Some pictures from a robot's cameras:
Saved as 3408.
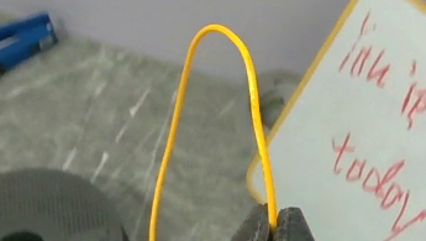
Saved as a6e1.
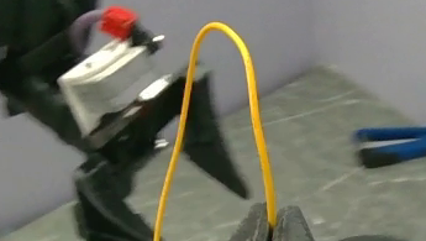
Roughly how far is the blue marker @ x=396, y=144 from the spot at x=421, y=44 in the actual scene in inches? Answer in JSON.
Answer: {"estimate_in": 6.6}
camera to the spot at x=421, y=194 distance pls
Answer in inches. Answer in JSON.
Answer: {"estimate_in": 31.1}
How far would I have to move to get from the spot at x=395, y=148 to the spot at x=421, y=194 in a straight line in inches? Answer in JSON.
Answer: {"estimate_in": 3.6}
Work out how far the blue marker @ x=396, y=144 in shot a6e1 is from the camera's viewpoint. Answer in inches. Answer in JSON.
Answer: {"estimate_in": 33.5}
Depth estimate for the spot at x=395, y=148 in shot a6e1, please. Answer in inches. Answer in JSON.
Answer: {"estimate_in": 33.3}
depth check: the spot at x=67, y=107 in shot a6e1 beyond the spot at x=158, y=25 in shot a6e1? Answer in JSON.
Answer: {"estimate": false}
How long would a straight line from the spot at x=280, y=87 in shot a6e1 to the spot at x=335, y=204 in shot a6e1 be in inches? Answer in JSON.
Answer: {"estimate_in": 14.6}
